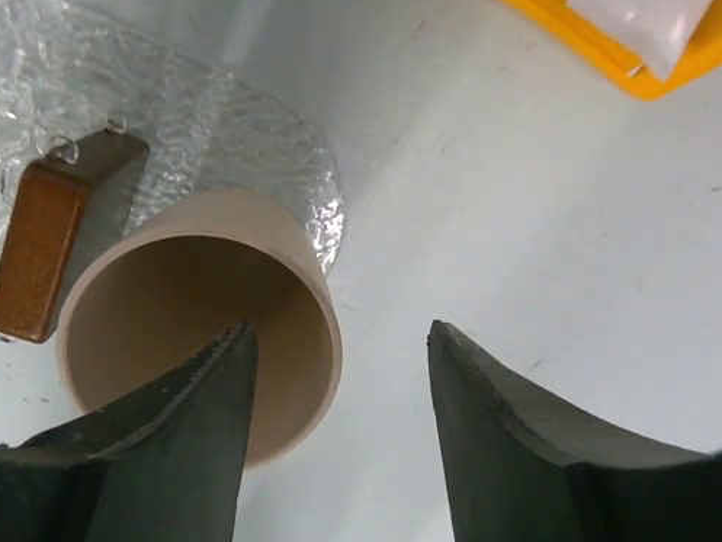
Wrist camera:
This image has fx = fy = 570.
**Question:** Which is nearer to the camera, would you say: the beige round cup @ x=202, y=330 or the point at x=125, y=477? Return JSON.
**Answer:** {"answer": "point at x=125, y=477"}

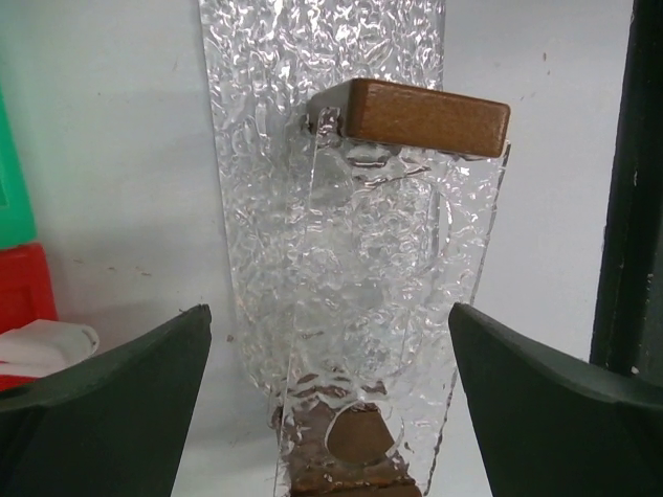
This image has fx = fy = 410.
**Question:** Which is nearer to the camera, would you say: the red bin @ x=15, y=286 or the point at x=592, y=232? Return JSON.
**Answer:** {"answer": "red bin @ x=15, y=286"}

